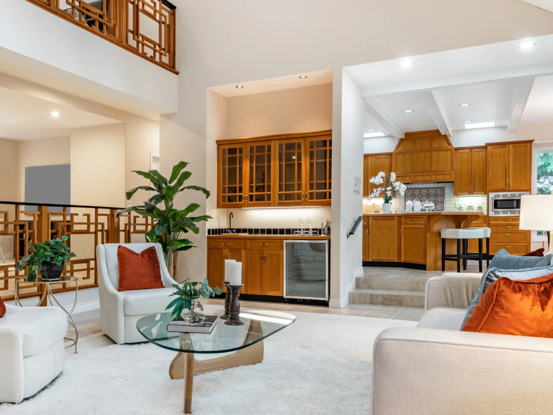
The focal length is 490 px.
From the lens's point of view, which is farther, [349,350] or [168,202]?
[168,202]

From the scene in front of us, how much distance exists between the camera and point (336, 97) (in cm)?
621

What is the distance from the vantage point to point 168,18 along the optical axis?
6.95 m

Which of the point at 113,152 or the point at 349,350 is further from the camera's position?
the point at 113,152

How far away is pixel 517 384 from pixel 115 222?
5578 millimetres

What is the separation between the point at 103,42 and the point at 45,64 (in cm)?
98

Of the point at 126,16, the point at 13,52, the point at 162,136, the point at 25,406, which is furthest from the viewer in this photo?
the point at 162,136

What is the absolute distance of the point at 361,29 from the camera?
241 inches

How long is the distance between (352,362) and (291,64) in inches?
162

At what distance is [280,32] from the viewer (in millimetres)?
6487

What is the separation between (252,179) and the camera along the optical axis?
6.94 m

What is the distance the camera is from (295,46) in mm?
6420

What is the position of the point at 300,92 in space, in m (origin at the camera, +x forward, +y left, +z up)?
(7.03, -0.30, 1.58)

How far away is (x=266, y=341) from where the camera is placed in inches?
158

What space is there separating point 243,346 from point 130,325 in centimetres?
185

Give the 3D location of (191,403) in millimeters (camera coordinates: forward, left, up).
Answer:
(2478, 447, -1026)

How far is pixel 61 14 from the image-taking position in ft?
16.0

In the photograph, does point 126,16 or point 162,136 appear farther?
point 162,136

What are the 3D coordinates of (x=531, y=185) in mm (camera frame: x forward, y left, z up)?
(9785, -4681, 375)

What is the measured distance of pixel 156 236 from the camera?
5882 millimetres

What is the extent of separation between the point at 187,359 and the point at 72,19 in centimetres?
402

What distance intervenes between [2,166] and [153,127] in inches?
170

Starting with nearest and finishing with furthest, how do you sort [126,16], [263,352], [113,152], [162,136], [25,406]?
[25,406] → [263,352] → [126,16] → [162,136] → [113,152]
